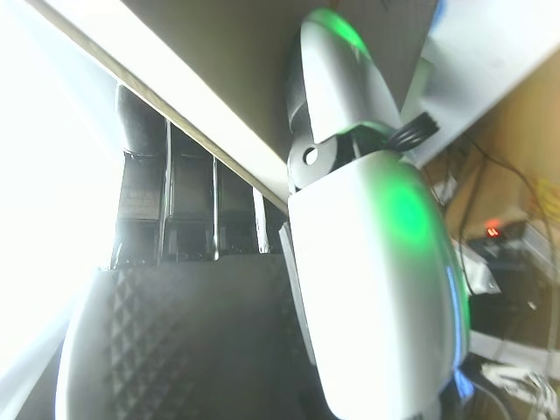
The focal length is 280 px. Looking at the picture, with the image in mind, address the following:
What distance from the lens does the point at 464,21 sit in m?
0.324

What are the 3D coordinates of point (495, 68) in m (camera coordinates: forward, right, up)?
(0.358, 0.291, 0.213)

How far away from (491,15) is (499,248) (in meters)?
0.487

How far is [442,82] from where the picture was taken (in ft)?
1.290

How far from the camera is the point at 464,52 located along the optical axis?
0.352 metres

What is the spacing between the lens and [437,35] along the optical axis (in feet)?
1.136

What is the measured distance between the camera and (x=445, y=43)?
0.350 metres

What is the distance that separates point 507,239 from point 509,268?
0.067 metres

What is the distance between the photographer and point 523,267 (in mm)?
599

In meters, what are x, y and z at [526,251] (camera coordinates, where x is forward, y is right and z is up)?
(0.589, 0.541, -0.058)

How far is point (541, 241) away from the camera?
1.902 ft

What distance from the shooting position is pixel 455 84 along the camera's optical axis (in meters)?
0.390

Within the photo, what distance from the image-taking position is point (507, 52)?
33.8 cm

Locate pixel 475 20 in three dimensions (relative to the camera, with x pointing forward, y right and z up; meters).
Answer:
(0.320, 0.237, 0.250)
